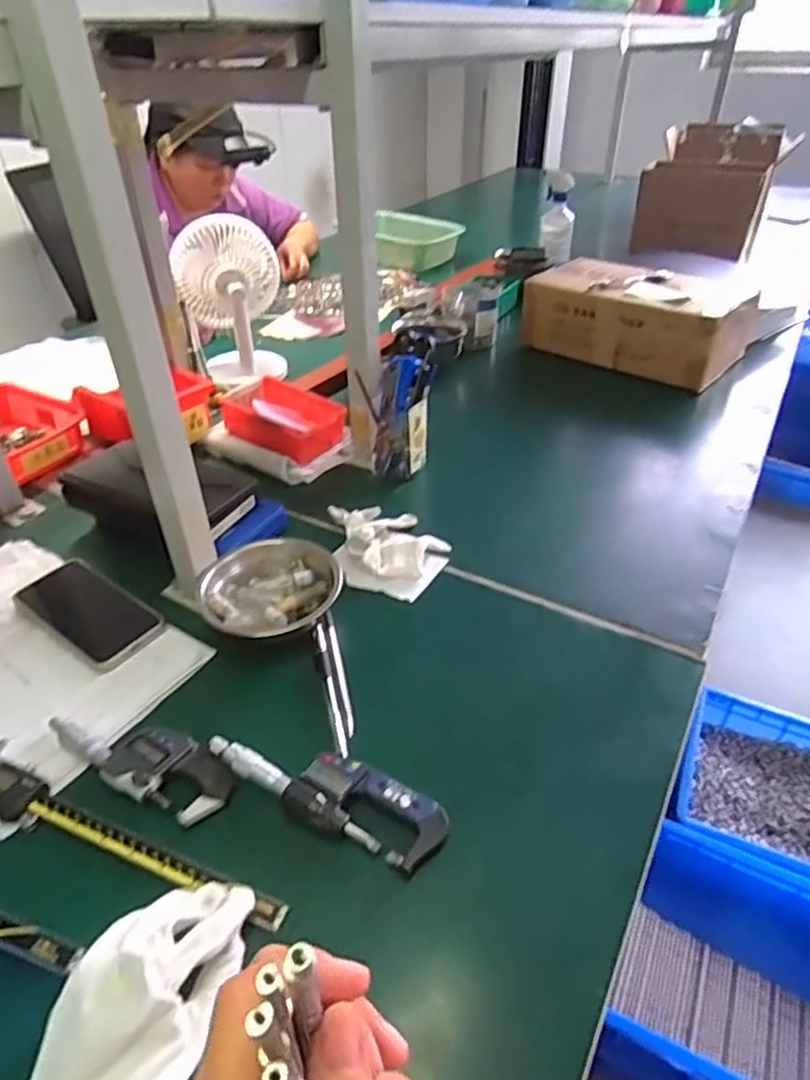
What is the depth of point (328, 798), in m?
0.470
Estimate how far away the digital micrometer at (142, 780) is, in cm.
50.8
